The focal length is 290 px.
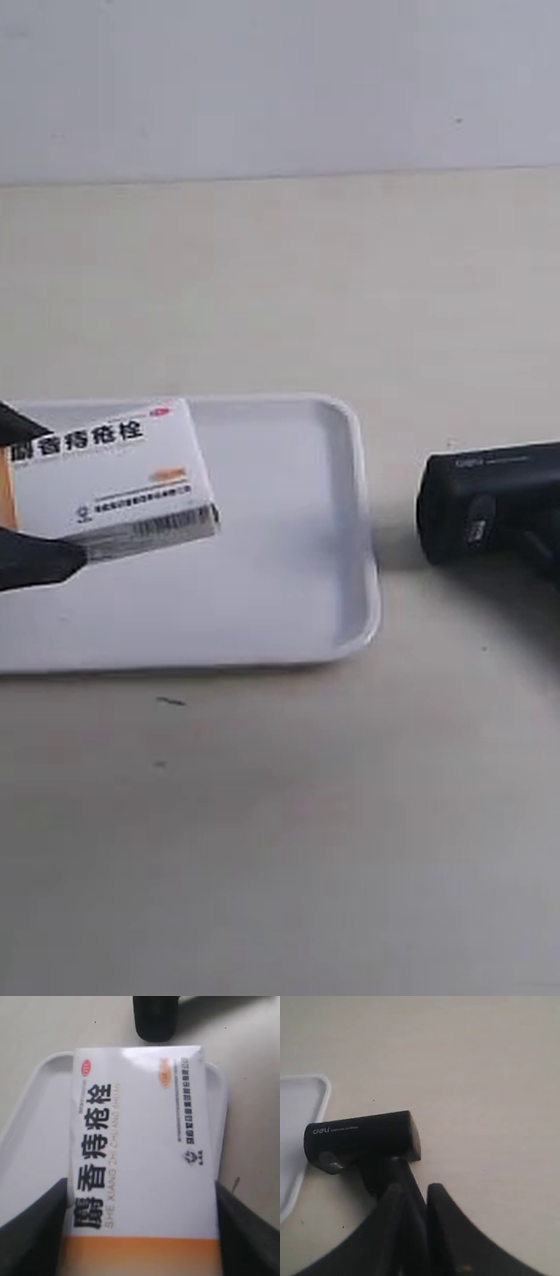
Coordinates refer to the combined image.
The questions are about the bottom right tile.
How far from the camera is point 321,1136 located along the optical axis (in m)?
0.246

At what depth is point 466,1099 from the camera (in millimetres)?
312

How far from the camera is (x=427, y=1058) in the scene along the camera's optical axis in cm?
35.2

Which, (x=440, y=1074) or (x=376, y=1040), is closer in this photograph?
(x=440, y=1074)

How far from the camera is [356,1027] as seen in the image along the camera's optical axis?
16.15 inches

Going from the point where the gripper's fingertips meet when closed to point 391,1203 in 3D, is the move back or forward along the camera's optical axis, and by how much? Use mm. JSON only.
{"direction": "back", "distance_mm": 24}

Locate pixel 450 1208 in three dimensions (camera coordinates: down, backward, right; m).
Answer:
(0.024, -0.095, 0.010)

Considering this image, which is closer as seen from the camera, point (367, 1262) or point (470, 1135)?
point (367, 1262)

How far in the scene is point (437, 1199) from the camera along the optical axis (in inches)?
3.97

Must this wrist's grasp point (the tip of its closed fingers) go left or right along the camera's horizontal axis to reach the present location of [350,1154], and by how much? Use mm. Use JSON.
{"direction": "left", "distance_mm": 60}

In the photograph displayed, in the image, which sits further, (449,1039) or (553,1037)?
(449,1039)

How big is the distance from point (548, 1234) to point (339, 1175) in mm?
197

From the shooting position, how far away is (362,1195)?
281mm

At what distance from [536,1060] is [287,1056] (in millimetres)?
332

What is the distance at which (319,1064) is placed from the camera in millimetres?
387

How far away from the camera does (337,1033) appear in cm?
41.3

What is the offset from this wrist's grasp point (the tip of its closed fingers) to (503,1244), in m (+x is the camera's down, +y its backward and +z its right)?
(0.059, -0.118, 0.068)

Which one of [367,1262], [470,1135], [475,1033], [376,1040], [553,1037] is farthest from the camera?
[376,1040]

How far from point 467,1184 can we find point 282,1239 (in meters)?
0.182

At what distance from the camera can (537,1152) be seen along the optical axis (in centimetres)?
26.9

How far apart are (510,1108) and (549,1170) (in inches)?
2.84

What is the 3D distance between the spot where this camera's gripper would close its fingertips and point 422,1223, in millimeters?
99

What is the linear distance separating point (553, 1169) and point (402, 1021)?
273mm

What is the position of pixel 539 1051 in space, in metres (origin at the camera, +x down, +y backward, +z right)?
(-0.095, -0.324, 0.134)

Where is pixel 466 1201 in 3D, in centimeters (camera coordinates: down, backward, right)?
(5.8, -26.0, 4.2)

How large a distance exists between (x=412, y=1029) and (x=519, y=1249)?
291mm

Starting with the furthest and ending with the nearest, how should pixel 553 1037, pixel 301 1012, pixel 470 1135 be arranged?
1. pixel 301 1012
2. pixel 553 1037
3. pixel 470 1135
